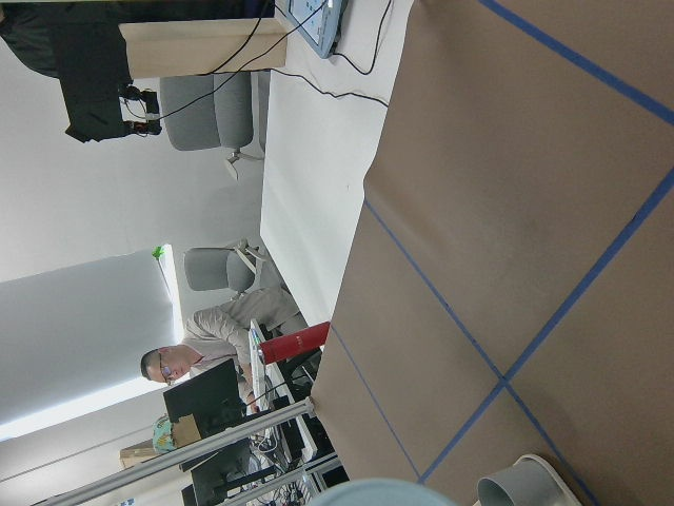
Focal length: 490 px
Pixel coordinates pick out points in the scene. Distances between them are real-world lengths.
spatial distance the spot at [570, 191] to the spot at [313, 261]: 1.01 m
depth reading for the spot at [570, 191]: 0.51 m
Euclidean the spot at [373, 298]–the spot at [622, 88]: 0.61 m
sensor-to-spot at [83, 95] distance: 1.14 m
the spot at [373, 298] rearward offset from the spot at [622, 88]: 0.52 m
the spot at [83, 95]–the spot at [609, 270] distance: 1.15 m
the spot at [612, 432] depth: 0.54 m
